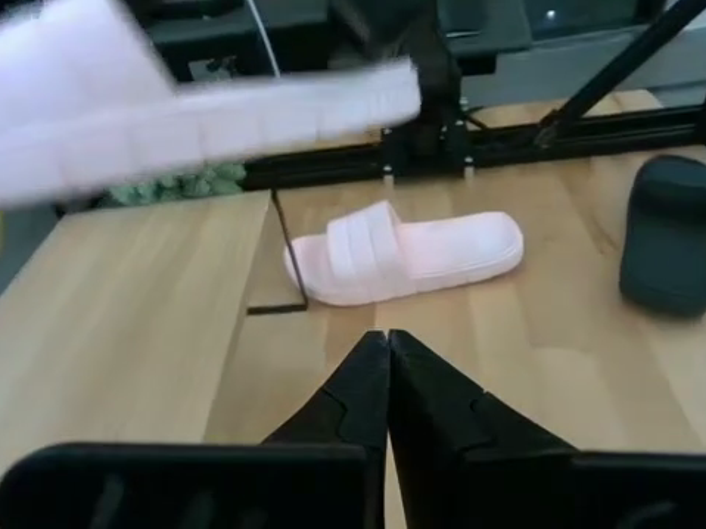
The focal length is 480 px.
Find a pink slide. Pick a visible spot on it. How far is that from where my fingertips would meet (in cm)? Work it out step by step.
Where the fingertips would meet: pixel (387, 351), depth ≈ 11.0 cm
Pink slide: pixel (379, 258), depth ≈ 46.8 cm
Forward = object depth − fingertip depth = 46.8 − 11.0 = 35.8 cm
Right of the fingertips ≈ 2.5 cm
Down from the fingertips ≈ -2.9 cm
Distance = √(forward² + right² + down²) = √(35.8² + 2.5² + (-2.9)²) = 36.0 cm
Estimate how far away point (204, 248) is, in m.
0.359
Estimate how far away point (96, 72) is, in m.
0.163
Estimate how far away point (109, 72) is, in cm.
16.4
